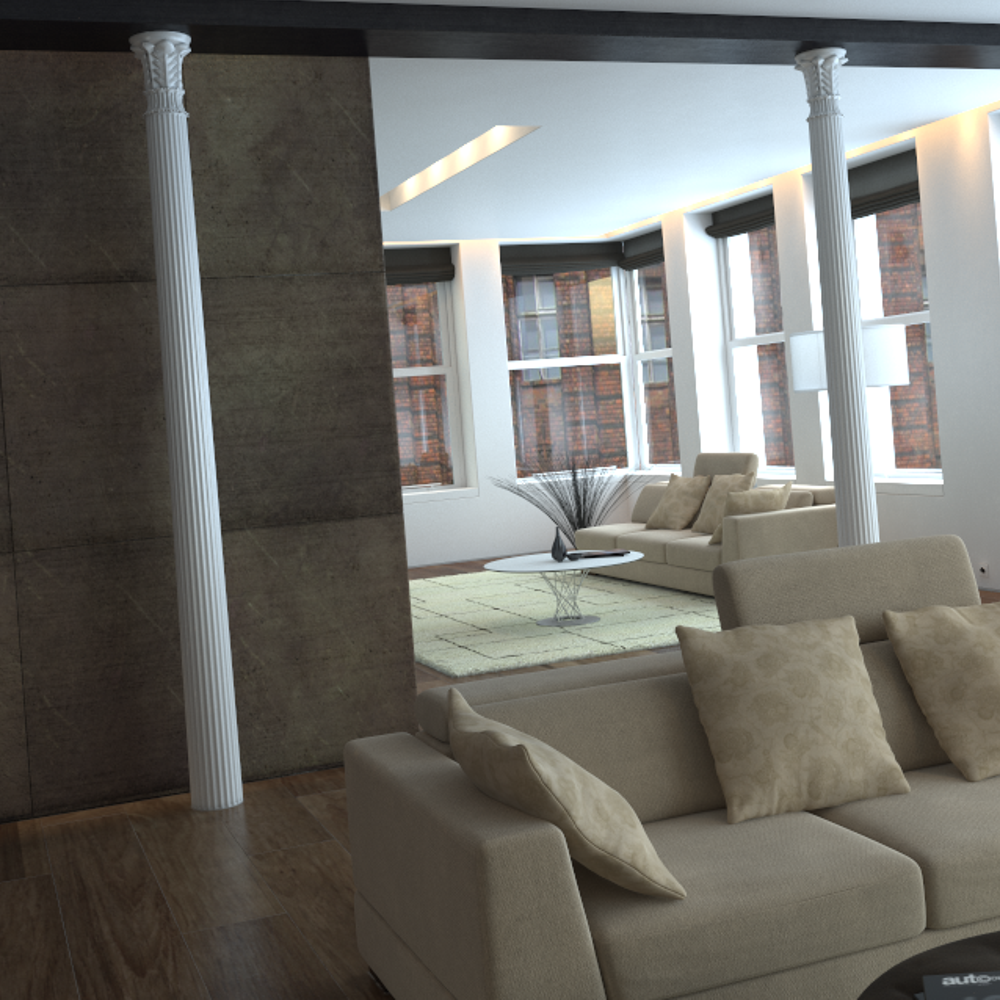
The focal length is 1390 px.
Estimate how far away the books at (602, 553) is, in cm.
897.7
